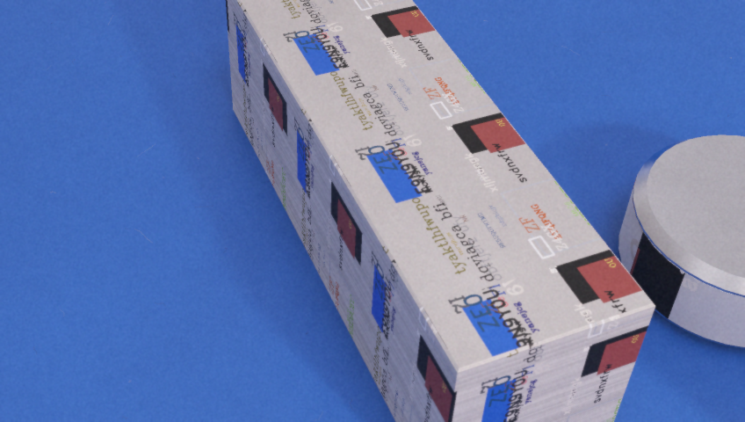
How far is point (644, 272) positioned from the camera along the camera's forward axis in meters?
0.38

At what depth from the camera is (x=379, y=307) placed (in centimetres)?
33.0

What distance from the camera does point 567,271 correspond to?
0.31 m

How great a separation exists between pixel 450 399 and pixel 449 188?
2.81 inches

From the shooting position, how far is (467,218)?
320mm

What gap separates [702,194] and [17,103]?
29.0 centimetres

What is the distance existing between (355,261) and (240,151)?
0.12 metres

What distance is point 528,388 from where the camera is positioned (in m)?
0.30

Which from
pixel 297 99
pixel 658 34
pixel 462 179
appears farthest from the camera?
pixel 658 34

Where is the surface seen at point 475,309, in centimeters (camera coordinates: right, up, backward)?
(2.9, -2.8, -29.4)

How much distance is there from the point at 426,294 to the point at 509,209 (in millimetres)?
45

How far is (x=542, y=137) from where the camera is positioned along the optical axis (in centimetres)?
45.4

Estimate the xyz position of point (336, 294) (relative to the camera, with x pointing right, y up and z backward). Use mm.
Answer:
(-13, -30, -374)

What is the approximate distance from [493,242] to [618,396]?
6.7 centimetres

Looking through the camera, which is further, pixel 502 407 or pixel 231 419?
pixel 231 419

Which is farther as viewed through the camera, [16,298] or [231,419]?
[16,298]

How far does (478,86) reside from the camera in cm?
36.7

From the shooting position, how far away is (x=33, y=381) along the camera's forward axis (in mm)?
353

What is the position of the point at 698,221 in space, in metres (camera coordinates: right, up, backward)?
(0.116, -0.004, -0.371)

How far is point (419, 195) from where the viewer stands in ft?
1.07

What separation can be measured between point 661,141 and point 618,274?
0.17m

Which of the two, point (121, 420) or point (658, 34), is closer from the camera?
point (121, 420)

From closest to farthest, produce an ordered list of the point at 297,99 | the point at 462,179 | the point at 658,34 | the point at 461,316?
the point at 461,316 < the point at 462,179 < the point at 297,99 < the point at 658,34
